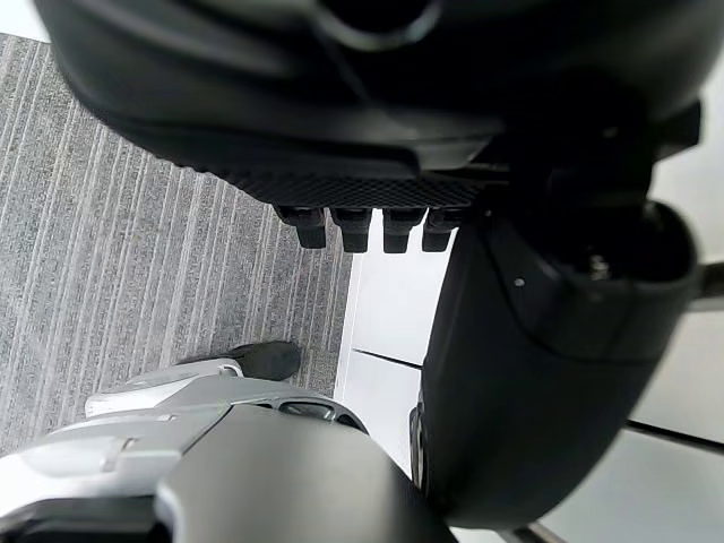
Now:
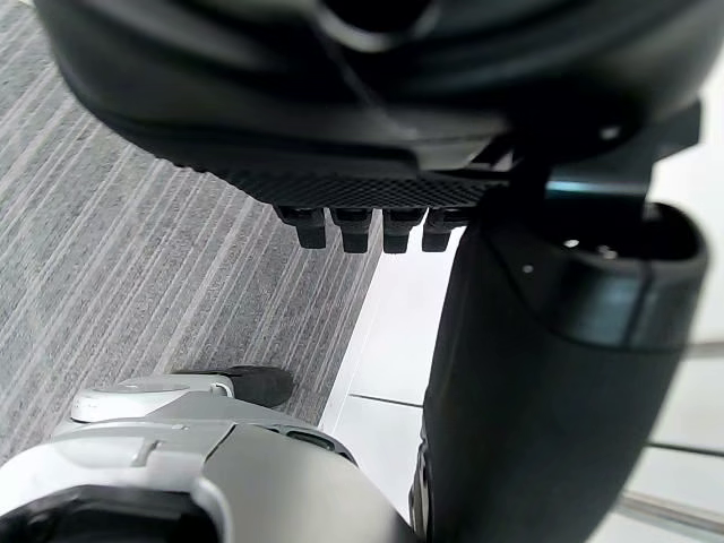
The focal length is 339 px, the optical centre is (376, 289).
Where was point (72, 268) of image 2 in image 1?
[50, 285]
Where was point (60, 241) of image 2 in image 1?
[30, 261]
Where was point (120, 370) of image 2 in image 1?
[128, 371]
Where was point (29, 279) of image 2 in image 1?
[15, 306]
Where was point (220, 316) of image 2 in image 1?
[207, 297]
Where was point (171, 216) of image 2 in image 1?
[126, 206]
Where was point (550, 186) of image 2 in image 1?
moved
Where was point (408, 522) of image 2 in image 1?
on the gripper
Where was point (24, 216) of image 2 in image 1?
out of view
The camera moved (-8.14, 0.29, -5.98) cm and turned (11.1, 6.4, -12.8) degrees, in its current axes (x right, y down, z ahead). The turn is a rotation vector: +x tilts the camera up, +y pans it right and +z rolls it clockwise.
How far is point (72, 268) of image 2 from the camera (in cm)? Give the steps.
Same point in image 1: (50, 285)
Lens distortion: small
Corrected for the turn = (50, 285) rotated by (-11.1, -6.4, 12.8) degrees = (-27, 268)
Shift in x = -27 - 72 = -99 px
Pixels from centre = -27 - 376 = -403 px
Depth = (focal length · move right - pixels from centre · move ahead) / shift = (339 · (-8.14) - (-403) · (-5.98)) / (-99) = (-2759.46 - 2409.94) / (-99) = -5169.4 / (-99) = 52.2 cm
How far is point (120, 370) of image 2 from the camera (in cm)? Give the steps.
Same point in image 1: (128, 371)
Lens distortion: small
Corrected for the turn = (128, 371) rotated by (-11.1, -6.4, 12.8) degrees = (25, 384)
Shift in x = 25 - 120 = -95 px
Pixels from centre = 25 - 376 = -351 px
Depth = (focal length · move right - pixels from centre · move ahead) / shift = (339 · (-8.14) - (-351) · (-5.98)) / (-95) = (-2759.46 - 2098.98) / (-95) = -4858.44 / (-95) = 51.1 cm
